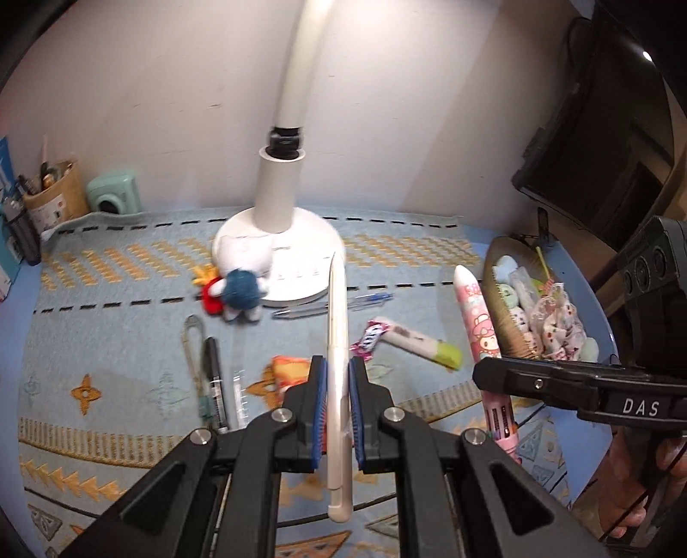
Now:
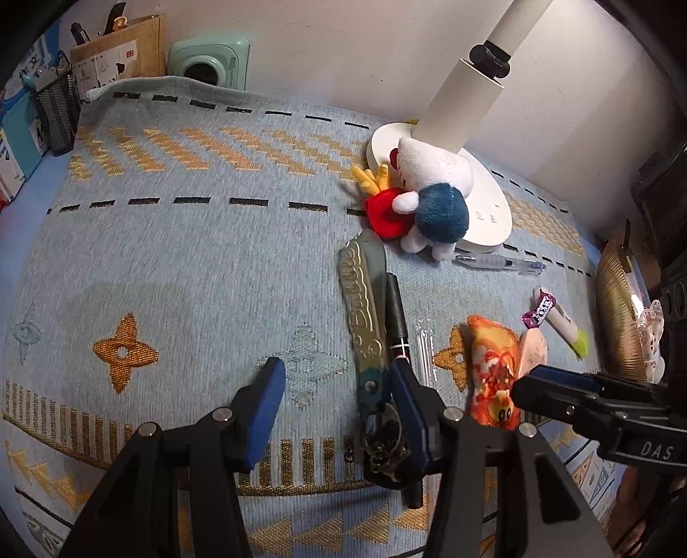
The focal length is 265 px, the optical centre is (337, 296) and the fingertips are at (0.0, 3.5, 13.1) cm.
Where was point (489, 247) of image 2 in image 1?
[306, 298]
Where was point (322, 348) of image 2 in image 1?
[175, 385]
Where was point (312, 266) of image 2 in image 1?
[172, 339]
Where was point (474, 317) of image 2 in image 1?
[276, 358]
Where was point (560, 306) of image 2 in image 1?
[404, 328]
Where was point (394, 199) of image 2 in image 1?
[210, 287]
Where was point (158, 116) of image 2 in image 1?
[89, 241]
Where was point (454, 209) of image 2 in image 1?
[239, 287]
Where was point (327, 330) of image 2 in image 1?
[179, 375]
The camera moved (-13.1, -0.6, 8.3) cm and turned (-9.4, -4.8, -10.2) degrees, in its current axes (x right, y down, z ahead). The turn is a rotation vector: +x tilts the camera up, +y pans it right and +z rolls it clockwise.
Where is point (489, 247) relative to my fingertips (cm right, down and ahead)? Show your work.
In image 1: (306, 298)
Lens distortion: too large to triangulate
Depth ≈ 18.7 cm
Right of the camera ≈ 12.4 cm
Down from the camera ≈ -4.0 cm
Offset = (right, down, depth) − fingertips = (12.4, -4.0, 18.7) − (0.0, 3.5, 13.1) = (12.4, -7.5, 5.6) cm
Is that point where the fingertips would close? no
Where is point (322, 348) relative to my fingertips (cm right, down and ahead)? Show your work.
In image 1: (175, 385)
Lens distortion: too large to triangulate
Depth ≈ 13.7 cm
Right of the camera = (x − centre x) × depth / focal length = (322 − 337) × 13.7 / 265 = -0.8 cm
Down from the camera = (y − centre y) × depth / focal length = (348 − 296) × 13.7 / 265 = 2.7 cm
Offset = (right, down, depth) − fingertips = (-0.8, 2.7, 13.7) − (0.0, 3.5, 13.1) = (-0.8, -0.8, 0.6) cm
Is that point where the fingertips would close? maybe
